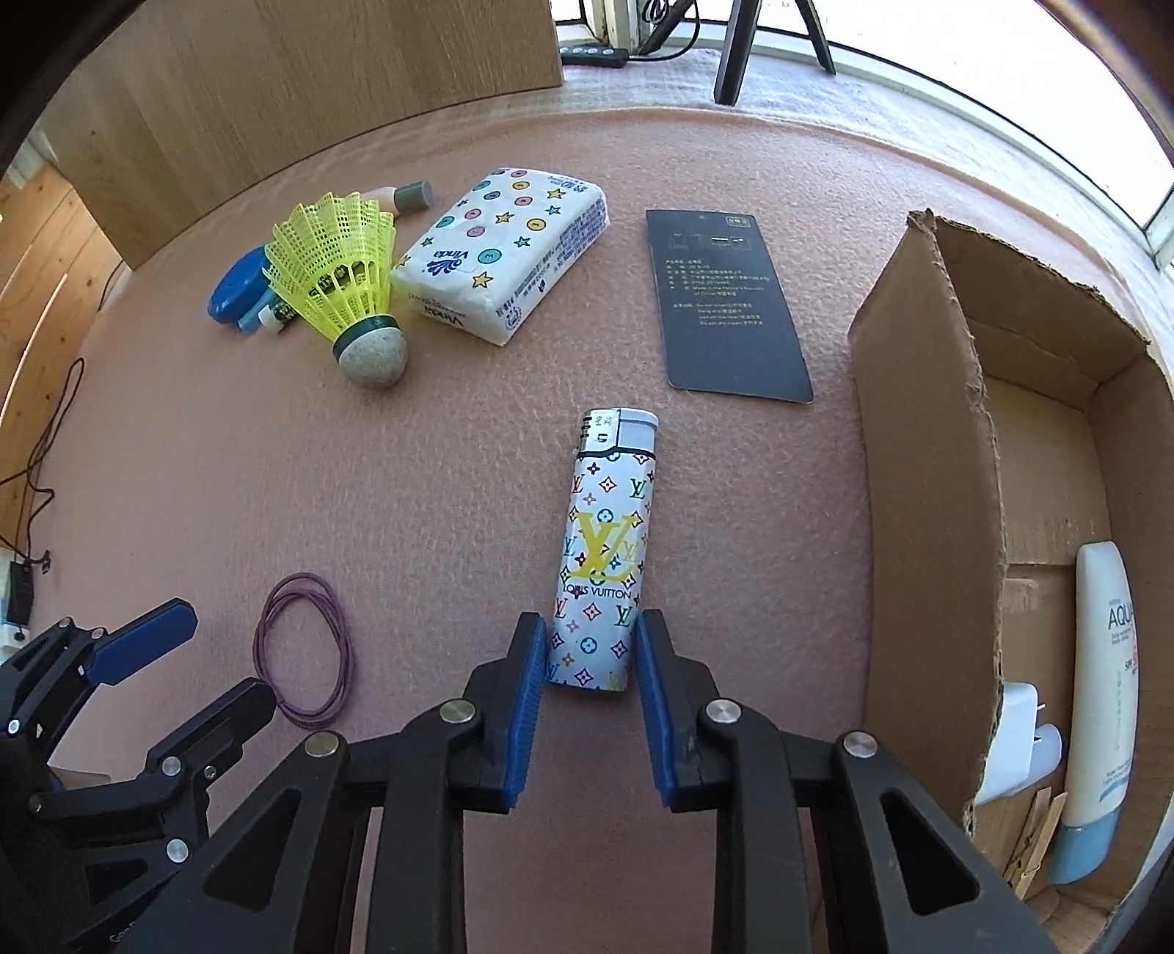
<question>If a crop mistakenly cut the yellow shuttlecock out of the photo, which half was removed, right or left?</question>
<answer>Left.</answer>
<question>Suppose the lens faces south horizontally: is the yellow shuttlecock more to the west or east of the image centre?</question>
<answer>East.</answer>
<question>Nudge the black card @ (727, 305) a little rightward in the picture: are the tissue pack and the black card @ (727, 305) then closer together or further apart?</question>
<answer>Further apart.</answer>
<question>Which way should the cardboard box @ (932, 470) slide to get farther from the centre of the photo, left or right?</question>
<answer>Right.</answer>
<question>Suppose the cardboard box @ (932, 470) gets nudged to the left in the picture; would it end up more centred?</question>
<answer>Yes.</answer>
